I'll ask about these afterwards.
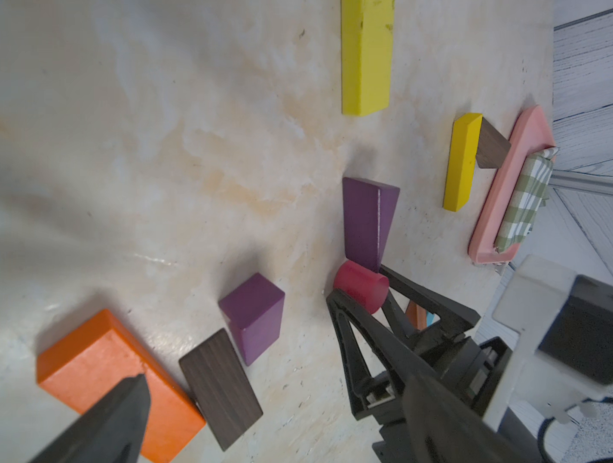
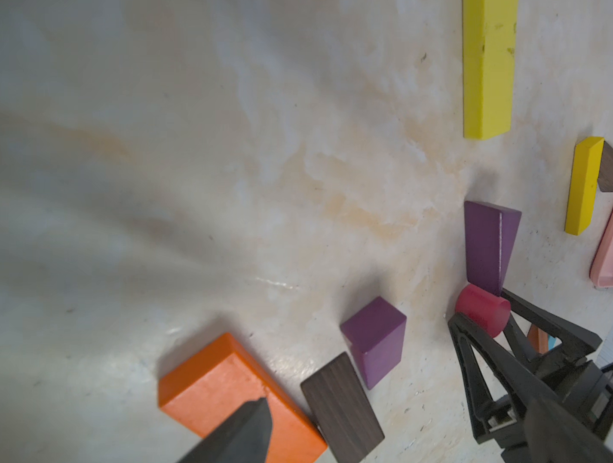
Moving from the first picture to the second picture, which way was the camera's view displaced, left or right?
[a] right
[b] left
[b]
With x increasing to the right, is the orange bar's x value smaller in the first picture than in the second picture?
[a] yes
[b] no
[a]
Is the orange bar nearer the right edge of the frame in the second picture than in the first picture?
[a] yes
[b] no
[a]
